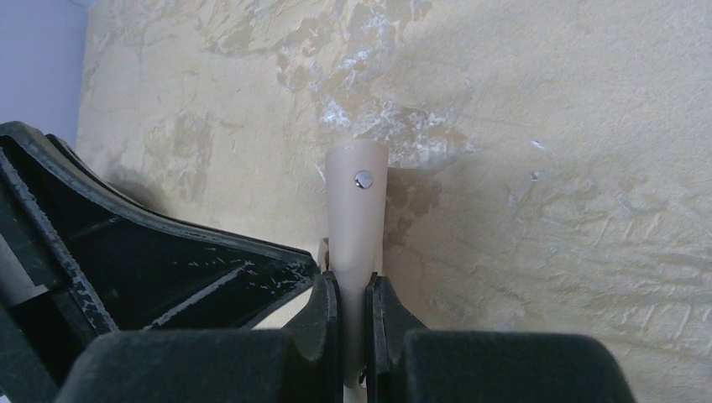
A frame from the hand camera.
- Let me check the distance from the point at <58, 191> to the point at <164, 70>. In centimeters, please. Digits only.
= 31.7
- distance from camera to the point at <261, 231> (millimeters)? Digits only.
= 260
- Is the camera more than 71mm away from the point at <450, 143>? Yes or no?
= Yes
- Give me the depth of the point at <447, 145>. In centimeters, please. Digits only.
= 17.7
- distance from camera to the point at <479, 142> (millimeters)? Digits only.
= 167
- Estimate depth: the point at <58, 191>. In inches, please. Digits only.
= 4.6
